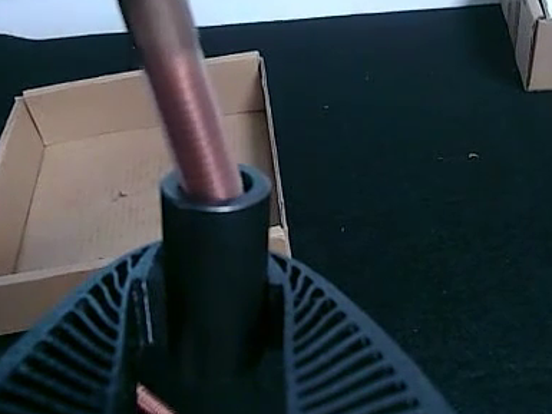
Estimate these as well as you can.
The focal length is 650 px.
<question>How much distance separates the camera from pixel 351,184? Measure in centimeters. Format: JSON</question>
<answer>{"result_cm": 36.6}</answer>
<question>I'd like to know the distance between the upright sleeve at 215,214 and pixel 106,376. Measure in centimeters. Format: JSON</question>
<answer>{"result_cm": 3.0}</answer>
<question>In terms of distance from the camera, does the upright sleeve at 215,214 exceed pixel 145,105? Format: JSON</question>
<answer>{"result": false}</answer>
